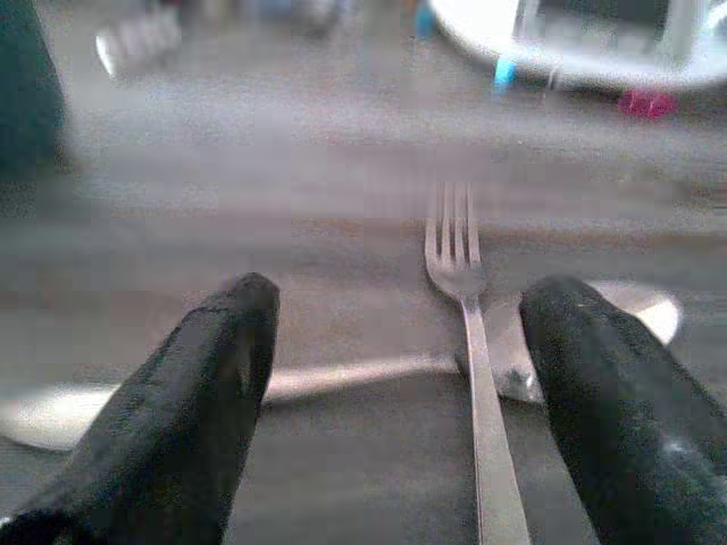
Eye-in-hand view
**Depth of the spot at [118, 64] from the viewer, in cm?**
28.8 centimetres

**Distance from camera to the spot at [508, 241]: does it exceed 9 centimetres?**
Yes

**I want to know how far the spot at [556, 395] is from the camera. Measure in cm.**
8.1 centimetres

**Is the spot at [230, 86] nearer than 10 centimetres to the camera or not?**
No

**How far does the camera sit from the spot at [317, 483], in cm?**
11.0 centimetres

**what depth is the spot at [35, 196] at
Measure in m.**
0.180 metres

